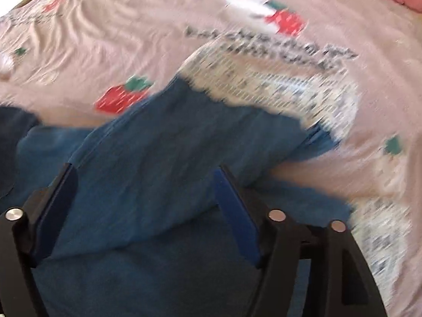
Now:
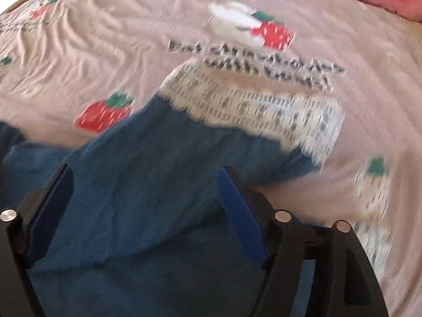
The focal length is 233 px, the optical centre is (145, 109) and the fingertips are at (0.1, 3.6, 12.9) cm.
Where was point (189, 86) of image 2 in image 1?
[209, 68]
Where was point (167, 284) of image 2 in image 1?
[191, 265]
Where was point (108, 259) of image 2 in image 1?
[131, 241]
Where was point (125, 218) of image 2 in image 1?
[150, 196]
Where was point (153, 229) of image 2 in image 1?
[176, 210]
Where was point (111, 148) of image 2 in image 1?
[131, 129]
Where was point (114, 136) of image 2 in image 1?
[134, 118]
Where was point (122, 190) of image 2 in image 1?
[144, 170]
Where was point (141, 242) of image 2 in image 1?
[164, 223]
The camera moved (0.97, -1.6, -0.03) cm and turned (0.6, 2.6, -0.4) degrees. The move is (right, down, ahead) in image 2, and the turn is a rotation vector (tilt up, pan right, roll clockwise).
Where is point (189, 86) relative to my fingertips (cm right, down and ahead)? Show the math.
In image 1: (209, 68)
Lens distortion: small
Without the rotation = (209, 68) rotated by (-0.6, -2.6, 0.4) degrees = (198, 71)
Disparity in y = 71 - 86 = -15 px
Pixels from centre = 71 - 109 = -38 px
Depth = (focal length · move down - pixels from centre · move ahead) / disparity = (233 · (-1.6) - (-38) · (-0.03)) / (-15) = (-372.8 - 1.14) / (-15) = -373.94 / (-15) = 24.9 cm
Right of the camera = (x - centre x) · depth / focal length = (189 - 145) · 24.9 / 233 = 4.7 cm
Down from the camera = (y - centre y) · depth / focal length = (86 - 109) · 24.9 / 233 = -2.5 cm
Offset = (right, down, depth) - fingertips = (4.7, -2.5, 24.9) - (0.1, 3.6, 12.9) = (4.6, -6.1, 12.0) cm
Is that point where the fingertips would close? no
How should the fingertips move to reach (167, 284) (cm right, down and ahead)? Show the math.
In image 1: (191, 265)
Lens distortion: too large to triangulate
Depth ≈ 12.5 cm
Right of the camera ≈ 1.5 cm
Down from the camera ≈ 11.9 cm
Offset = (right, down, depth) - fingertips = (1.5, 11.9, 12.5) - (0.1, 3.6, 12.9) = (1.4, 8.3, -0.4) cm
Is that point where the fingertips would close? no
